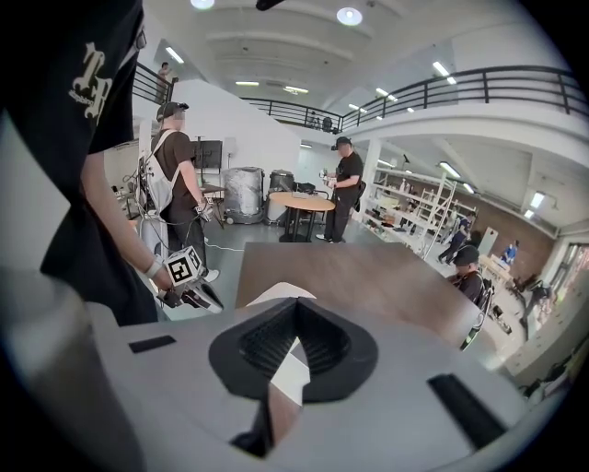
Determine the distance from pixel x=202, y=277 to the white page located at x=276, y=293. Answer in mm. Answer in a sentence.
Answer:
The distance is about 241 mm.
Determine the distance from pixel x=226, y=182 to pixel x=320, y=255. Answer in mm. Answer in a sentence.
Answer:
The distance is about 2434 mm.
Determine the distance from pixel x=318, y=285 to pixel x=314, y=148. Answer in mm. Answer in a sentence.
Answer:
The distance is about 6565 mm.
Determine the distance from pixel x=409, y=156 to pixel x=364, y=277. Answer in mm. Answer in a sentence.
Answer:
The distance is about 5655 mm.
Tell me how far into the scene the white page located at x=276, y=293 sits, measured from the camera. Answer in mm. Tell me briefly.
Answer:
444 mm.
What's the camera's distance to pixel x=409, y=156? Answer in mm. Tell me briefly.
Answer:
Estimated at 3791 mm.
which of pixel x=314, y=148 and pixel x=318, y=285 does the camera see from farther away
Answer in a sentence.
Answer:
The farther one is pixel x=314, y=148.
